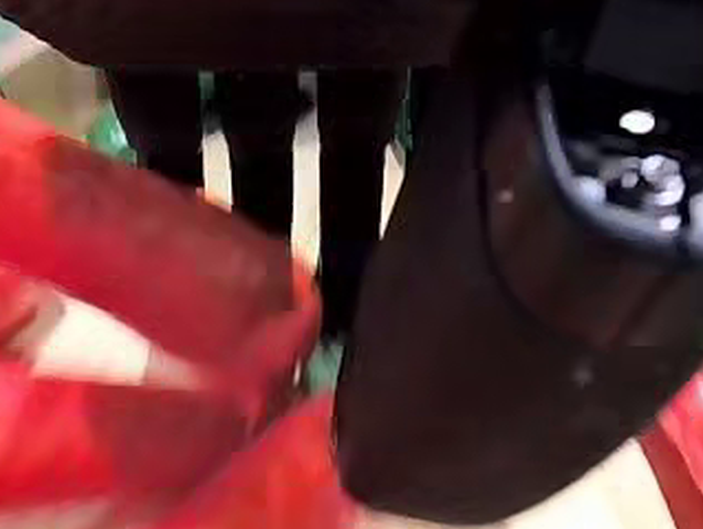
Q1. depth from camera for the spot at 468,9
A1. 62 millimetres

Q2. how far apart the spot at 276,344 and the spot at 122,452
A2. 30 millimetres

Q3. Work out how far the spot at 122,452 is from the camera's viewpoint.
A3. 104 millimetres

Q4. i need the depth for the spot at 232,391
A4. 115 millimetres

Q5. Tell me which of the spot at 276,344 and the spot at 448,307 is more distant from the lens.
A5. the spot at 276,344

Q6. What is the distance between the camera and the spot at 247,391?
A6. 116 millimetres

